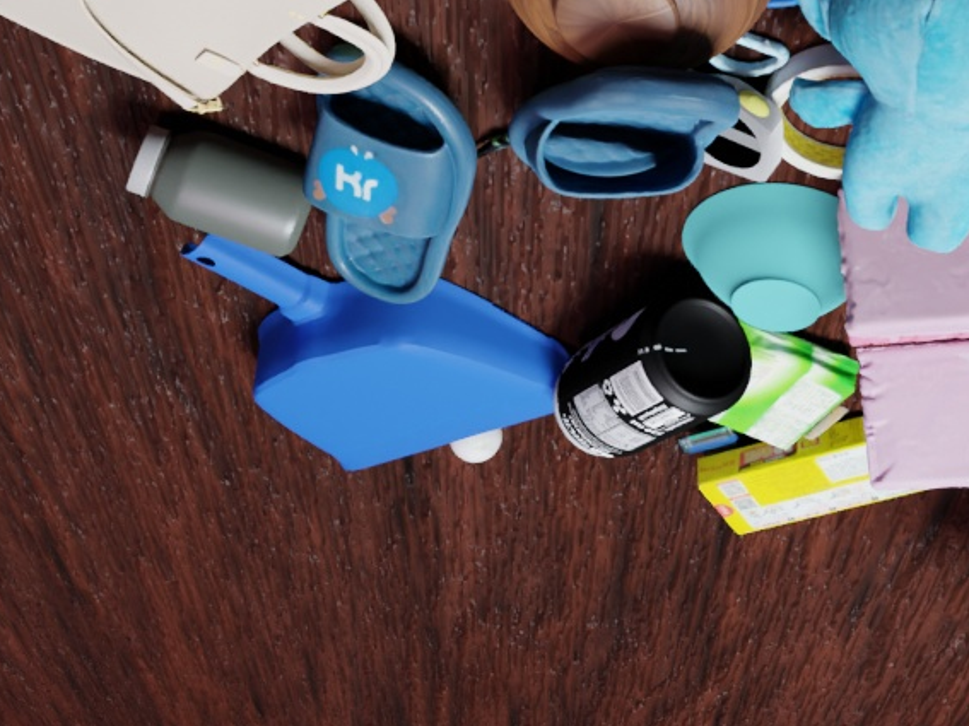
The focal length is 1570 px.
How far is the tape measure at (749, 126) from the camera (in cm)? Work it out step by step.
Edge pixels: (744, 80), (744, 179)
True span ≈ 5.5 cm
Span in pixels = 179 - 80 = 99 px
Depth = focal length * true span / span in pixels = 1570 * 5.5 / 99 = 87.2 cm
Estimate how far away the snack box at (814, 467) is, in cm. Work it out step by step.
Edge pixels: (698, 490), (866, 446)
True span ≈ 12.4 cm
Span in pixels = sqrt((866 - 698)^2 + (490 - 446)^2) = 174 px
Depth = focal length * true span / span in pixels = 1570 * 12.4 / 174 = 111.9 cm
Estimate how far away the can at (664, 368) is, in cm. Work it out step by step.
Edge pixels: (556, 422), (742, 329)
True span ≈ 13.6 cm
Span in pixels = sqrt((742 - 556)^2 + (422 - 329)^2) = 208 px
Depth = focal length * true span / span in pixels = 1570 * 13.6 / 208 = 102.7 cm
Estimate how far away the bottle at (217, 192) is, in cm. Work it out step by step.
Edge pixels: (135, 158), (308, 216)
True span ≈ 11.3 cm
Span in pixels = sqrt((308 - 135)^2 + (216 - 158)^2) = 182 px
Depth = focal length * true span / span in pixels = 1570 * 11.3 / 182 = 97.5 cm
